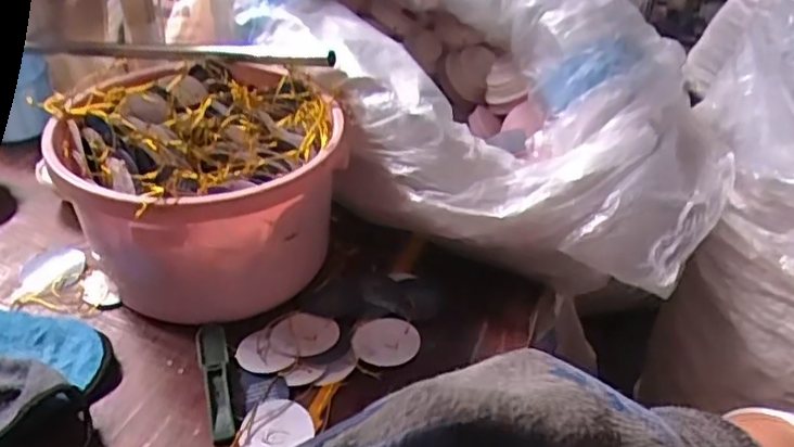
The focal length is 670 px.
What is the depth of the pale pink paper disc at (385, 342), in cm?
53.8
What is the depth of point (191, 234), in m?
0.50
